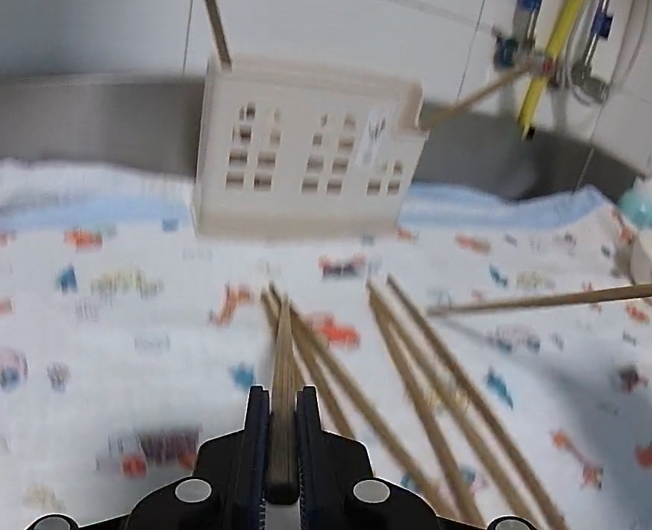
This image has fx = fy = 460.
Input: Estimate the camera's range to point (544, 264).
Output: 18.8 inches
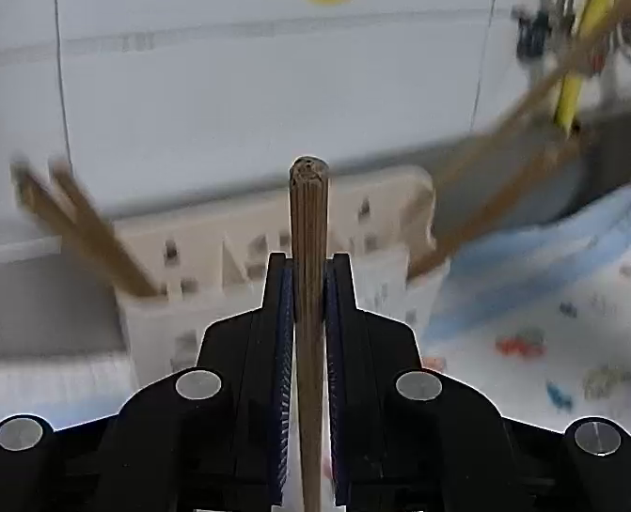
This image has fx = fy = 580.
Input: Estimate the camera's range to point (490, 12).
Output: 16.6 inches
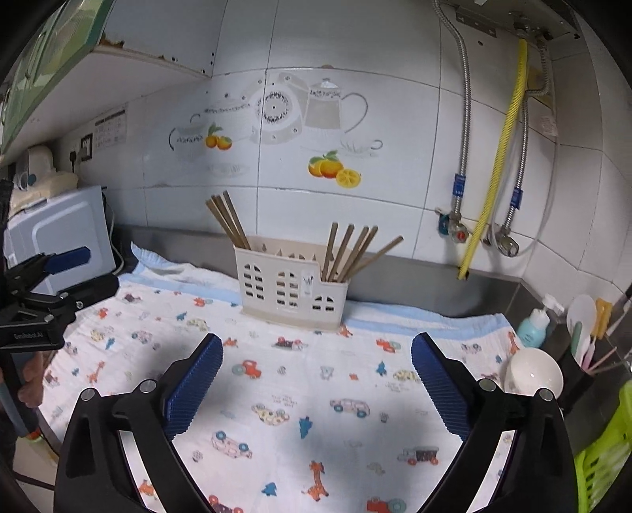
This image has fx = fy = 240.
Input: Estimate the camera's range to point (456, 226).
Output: 14.6 inches
